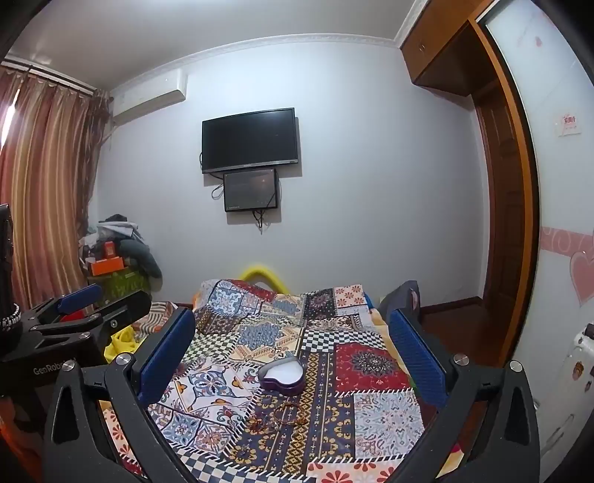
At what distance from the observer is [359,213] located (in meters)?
1.631

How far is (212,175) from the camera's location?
166.5 centimetres

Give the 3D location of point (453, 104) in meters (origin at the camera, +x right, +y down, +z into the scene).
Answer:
(1.526, -1.310, 1.406)

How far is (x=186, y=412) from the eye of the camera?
0.983ft

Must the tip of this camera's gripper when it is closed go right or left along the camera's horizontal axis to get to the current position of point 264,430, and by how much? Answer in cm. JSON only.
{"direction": "left", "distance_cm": 4.2}

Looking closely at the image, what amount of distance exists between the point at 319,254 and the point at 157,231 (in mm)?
1380

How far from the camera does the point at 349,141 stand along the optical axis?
1556mm

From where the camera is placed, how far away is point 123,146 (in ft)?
5.503

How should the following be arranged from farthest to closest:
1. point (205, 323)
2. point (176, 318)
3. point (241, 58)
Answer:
point (241, 58) > point (205, 323) > point (176, 318)

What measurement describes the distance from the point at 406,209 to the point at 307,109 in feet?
3.562

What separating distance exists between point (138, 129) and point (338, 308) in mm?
2269

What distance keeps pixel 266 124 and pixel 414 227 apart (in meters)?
1.372

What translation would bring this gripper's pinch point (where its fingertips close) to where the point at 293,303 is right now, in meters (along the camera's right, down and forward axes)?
(0.016, 0.226, 0.895)

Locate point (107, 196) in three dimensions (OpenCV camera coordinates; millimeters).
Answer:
(-1841, -503, 1752)

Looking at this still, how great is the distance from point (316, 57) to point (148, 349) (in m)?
2.169

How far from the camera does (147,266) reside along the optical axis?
167.4 cm

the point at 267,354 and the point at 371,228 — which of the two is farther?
the point at 371,228

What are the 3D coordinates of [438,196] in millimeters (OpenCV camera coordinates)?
(1220, -405, 1559)

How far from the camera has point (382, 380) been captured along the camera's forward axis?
38.3 cm

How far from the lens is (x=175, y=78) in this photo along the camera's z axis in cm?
141.6

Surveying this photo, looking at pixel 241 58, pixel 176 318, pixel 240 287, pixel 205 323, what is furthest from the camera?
pixel 241 58

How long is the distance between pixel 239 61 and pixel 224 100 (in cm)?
42.7

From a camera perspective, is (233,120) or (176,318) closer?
(176,318)

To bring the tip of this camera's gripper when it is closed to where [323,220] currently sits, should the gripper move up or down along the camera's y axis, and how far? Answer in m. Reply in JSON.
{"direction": "up", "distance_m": 0.222}

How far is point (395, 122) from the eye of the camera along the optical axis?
1499mm

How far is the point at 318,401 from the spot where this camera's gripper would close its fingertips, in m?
0.339

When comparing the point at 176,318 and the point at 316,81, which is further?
the point at 316,81
